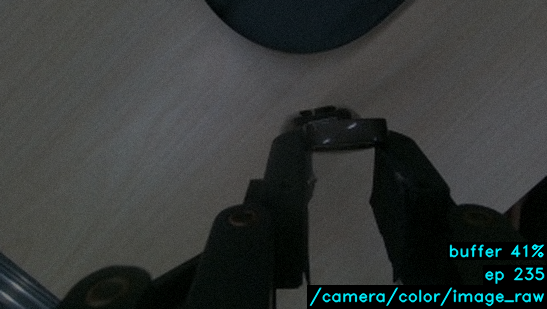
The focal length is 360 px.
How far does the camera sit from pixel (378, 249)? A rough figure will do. About 291 millimeters
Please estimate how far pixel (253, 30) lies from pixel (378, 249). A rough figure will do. About 196 millimeters
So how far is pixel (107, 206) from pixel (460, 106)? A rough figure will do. About 282 millimeters
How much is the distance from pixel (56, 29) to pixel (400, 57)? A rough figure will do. About 249 millimeters
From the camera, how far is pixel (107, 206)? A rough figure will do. About 294 millimeters
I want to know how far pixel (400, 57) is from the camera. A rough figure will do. About 258 millimeters
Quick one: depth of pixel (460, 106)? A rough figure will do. About 263 millimeters
